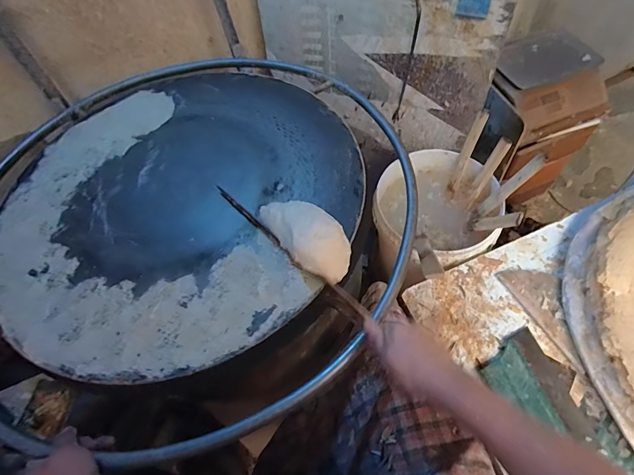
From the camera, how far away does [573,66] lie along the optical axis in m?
1.160

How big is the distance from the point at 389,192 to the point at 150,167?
51.6cm

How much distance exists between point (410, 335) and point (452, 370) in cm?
6.5

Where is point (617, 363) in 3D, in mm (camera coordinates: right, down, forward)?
(472, 198, 554)

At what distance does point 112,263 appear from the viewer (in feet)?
2.010

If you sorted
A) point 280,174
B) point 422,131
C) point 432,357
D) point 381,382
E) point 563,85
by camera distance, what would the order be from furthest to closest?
point 563,85, point 422,131, point 280,174, point 381,382, point 432,357

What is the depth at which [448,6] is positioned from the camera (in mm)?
786

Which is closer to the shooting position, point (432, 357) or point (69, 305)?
point (432, 357)

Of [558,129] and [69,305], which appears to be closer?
[69,305]

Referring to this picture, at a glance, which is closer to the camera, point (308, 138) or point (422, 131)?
point (308, 138)

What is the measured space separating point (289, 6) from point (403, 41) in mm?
291

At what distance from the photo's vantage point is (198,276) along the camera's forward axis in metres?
0.582

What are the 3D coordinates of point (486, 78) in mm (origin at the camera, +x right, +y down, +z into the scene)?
(403, -376, 858)

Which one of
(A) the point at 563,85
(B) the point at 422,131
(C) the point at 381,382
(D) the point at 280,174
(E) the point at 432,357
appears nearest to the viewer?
(E) the point at 432,357

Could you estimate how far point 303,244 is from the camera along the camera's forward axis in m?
0.561

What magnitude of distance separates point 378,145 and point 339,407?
0.766 metres

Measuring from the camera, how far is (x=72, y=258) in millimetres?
637

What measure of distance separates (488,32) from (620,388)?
727mm

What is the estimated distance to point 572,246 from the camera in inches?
27.89

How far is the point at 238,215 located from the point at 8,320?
0.367 metres

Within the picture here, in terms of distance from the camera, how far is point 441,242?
0.821 metres

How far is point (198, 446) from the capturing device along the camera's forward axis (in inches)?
18.62

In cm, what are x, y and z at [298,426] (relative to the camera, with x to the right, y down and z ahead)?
(-3.0, 32.8, 65.5)
